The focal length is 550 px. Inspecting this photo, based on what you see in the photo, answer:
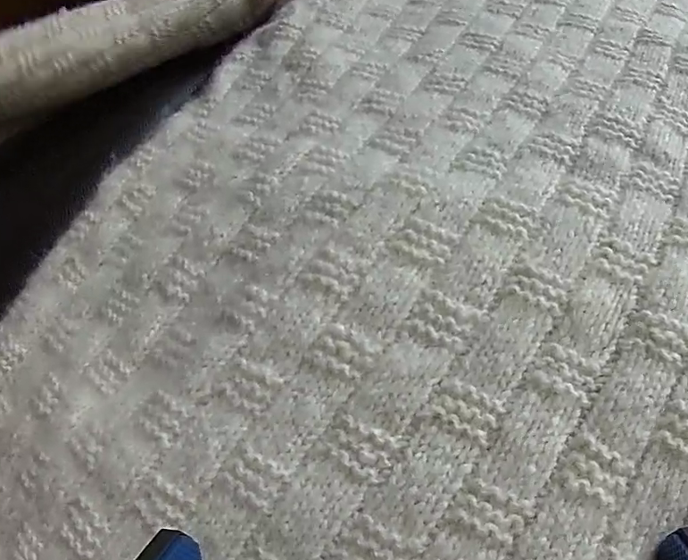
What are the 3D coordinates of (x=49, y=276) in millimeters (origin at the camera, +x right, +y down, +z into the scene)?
(-119, -6, 200)

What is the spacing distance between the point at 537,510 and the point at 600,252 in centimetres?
7.7

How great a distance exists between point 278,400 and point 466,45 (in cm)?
17.5

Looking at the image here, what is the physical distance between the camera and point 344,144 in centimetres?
19.6

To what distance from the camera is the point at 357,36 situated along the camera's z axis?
247 millimetres

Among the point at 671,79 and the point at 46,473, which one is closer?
the point at 46,473

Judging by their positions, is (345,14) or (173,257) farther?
(345,14)

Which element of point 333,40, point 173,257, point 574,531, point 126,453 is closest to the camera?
point 574,531

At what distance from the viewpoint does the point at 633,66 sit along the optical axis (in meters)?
0.198

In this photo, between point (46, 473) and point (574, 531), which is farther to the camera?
point (46, 473)

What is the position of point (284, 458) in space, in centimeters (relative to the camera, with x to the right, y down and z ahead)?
(-1.5, 4.3, 12.9)

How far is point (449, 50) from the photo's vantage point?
22.6 cm

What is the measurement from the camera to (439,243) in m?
0.158

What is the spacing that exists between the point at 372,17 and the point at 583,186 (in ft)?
0.506

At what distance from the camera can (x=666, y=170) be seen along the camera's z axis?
0.528ft

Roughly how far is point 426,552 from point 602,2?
268 millimetres

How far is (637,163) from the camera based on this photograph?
0.538ft

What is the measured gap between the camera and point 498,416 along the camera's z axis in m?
0.123

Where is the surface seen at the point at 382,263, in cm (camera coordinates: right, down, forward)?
(1.1, -0.5, 15.9)

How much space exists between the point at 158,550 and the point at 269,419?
0.151ft

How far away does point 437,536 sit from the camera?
109mm

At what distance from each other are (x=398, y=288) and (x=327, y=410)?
0.040 meters

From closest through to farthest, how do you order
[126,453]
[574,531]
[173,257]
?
[574,531], [126,453], [173,257]
